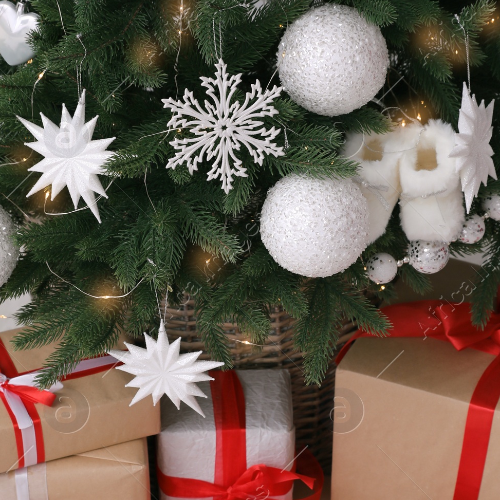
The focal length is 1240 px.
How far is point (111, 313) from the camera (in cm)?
114.3
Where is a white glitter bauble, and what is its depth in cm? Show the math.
Position in the image: (314, 224)
Endpoints: (261, 219), (369, 228)
Size in pixels = sqrt((369 - 261)**2 + (228 - 219)**2) = 108 px
Physical size ~ 9.0 cm
Distance from the camera = focal length * physical size / size in pixels = 1240 * 9.0 / 108 = 103.3 cm
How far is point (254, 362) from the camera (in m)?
1.34
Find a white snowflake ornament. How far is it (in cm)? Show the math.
Position in the image: (223, 127)
Endpoints: (167, 164), (282, 91)
Size in pixels = sqrt((282 - 167)**2 + (164 - 91)**2) = 136 px
Physical size ~ 11.6 cm
Distance from the camera = focal length * physical size / size in pixels = 1240 * 11.6 / 136 = 105.8 cm
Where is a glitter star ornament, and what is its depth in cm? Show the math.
Position in the image: (70, 156)
Endpoints: (62, 104), (96, 221)
Size in pixels = sqrt((96 - 62)**2 + (221 - 104)**2) = 122 px
Physical size ~ 10.1 cm
Distance from the camera = focal length * physical size / size in pixels = 1240 * 10.1 / 122 = 102.7 cm
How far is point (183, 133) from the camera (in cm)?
107.3
